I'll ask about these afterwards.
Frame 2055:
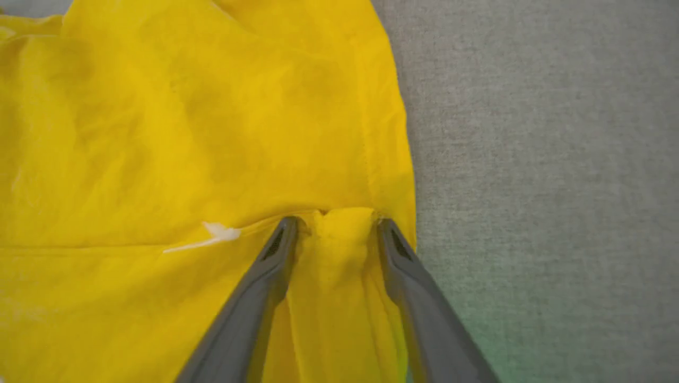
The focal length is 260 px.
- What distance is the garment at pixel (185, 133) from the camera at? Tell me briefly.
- Around 4.2 inches.
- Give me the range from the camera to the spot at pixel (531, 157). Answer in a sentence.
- I'd estimate 3.9 inches.
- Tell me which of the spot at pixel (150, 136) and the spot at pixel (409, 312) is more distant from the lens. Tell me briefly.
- The spot at pixel (150, 136), by depth.
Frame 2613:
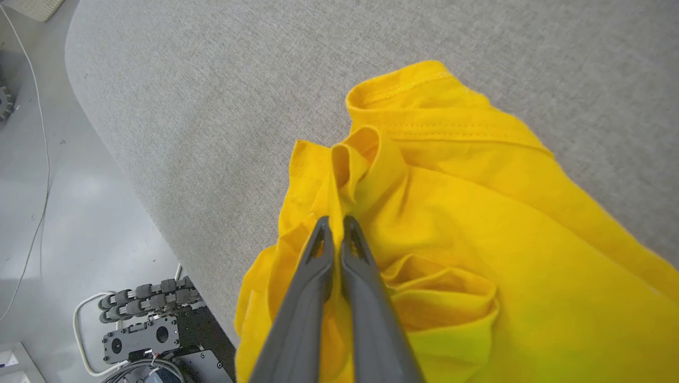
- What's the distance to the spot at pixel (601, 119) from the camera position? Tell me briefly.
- Depth: 4.0 inches.
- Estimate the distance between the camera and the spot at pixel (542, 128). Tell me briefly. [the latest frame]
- Depth: 4.2 inches.
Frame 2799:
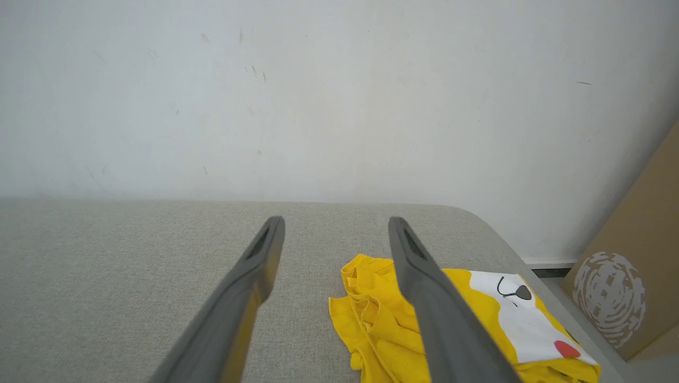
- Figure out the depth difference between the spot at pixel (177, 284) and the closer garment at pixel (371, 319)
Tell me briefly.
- Close to 2.3 inches.
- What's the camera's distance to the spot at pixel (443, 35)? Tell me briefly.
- Roughly 18.2 inches.
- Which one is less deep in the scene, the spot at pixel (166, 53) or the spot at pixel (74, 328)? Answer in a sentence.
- The spot at pixel (74, 328) is nearer the lens.
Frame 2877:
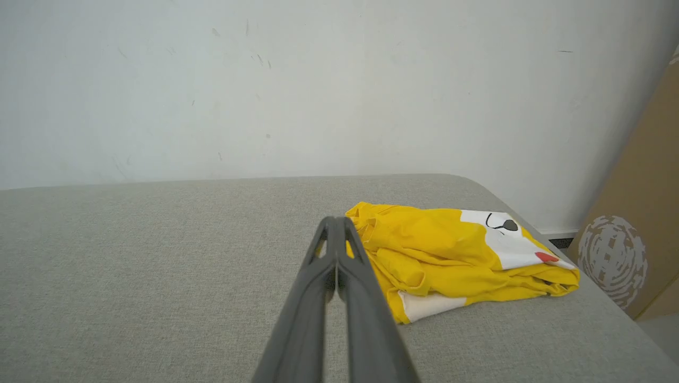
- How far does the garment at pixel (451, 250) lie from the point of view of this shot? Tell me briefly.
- Looks like 10.1 inches.
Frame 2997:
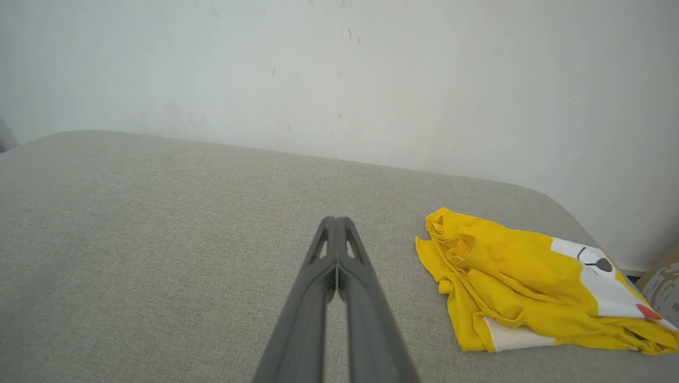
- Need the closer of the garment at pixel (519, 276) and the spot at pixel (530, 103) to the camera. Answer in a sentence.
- The garment at pixel (519, 276) is closer to the camera.
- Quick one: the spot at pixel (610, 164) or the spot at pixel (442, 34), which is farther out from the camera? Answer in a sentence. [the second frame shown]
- The spot at pixel (442, 34) is the farther one.
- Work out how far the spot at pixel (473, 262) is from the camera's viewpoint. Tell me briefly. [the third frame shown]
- Roughly 14.3 inches.
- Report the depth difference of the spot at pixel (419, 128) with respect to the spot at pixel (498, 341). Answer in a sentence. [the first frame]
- The spot at pixel (419, 128) sits 0.9 inches further back.
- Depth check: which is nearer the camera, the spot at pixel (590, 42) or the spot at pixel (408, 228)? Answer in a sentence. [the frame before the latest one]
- The nearer one is the spot at pixel (408, 228).
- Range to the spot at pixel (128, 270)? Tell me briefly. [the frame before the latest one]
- 11.1 inches from the camera.
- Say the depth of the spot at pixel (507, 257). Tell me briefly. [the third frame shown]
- About 15.3 inches.
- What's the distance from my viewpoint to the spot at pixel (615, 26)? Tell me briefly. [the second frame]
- Looks like 4.2 inches.
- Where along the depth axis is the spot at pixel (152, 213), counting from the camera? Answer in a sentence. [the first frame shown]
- I'd estimate 4.2 inches.
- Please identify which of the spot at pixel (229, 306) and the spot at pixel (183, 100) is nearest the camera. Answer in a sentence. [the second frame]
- The spot at pixel (229, 306) is in front.
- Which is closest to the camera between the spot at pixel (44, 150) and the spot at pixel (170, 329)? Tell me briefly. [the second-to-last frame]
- Closer: the spot at pixel (170, 329)
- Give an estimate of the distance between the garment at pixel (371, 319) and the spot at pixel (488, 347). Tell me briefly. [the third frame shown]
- ~7.7 inches
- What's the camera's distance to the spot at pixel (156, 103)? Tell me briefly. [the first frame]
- 4.6 inches.
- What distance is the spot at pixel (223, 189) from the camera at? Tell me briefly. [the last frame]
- Approximately 14.8 inches.
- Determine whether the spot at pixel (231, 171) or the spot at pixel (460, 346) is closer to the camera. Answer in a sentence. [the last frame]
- The nearer one is the spot at pixel (460, 346).
